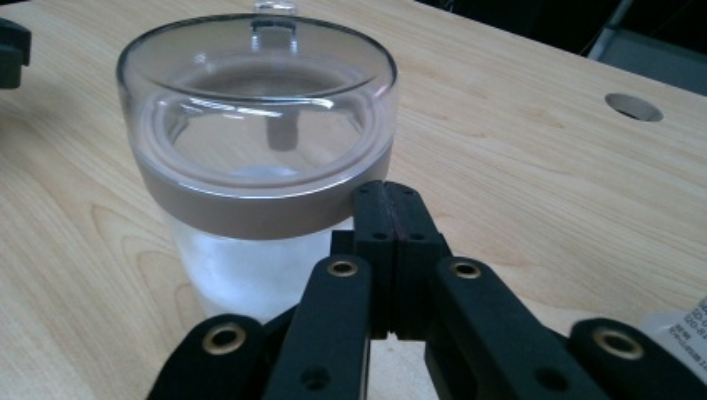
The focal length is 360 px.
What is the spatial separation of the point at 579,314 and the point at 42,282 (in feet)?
0.830

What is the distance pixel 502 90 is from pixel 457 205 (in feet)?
0.551

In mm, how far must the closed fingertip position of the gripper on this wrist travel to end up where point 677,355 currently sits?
103

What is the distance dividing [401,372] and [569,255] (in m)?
0.121

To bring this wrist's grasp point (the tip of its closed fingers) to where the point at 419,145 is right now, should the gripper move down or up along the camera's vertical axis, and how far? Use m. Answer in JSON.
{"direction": "up", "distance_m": 0.045}

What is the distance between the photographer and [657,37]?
123.7 centimetres

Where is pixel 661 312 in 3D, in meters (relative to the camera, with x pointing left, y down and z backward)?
(-0.156, 0.057, -0.182)

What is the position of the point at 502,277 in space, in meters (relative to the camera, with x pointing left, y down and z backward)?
(-0.078, 0.040, -0.188)

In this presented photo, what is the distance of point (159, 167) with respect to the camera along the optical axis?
92mm

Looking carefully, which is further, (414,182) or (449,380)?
(414,182)

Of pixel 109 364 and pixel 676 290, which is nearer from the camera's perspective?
pixel 109 364

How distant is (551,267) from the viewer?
0.196m

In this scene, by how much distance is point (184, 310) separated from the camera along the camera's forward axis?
0.159 metres

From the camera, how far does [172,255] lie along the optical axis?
179mm

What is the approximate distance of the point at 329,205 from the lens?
10.1cm

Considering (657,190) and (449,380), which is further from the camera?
(657,190)

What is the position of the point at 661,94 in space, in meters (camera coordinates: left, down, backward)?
(-0.306, -0.105, -0.357)

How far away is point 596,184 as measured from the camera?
249mm

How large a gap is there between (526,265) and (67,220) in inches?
9.58

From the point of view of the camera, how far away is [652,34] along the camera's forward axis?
4.075ft

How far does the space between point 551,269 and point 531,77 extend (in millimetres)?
238

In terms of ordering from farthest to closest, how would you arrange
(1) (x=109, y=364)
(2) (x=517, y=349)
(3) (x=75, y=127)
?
1. (3) (x=75, y=127)
2. (1) (x=109, y=364)
3. (2) (x=517, y=349)

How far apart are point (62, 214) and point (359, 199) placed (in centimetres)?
18.0

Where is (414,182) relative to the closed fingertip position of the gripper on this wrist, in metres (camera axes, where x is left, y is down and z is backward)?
(-0.031, -0.018, -0.120)

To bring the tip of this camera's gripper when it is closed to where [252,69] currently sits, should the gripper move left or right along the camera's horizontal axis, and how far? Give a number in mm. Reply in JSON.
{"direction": "left", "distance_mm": 44}

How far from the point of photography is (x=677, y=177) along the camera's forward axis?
26.3 cm

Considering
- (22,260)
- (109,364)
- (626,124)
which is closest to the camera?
(109,364)
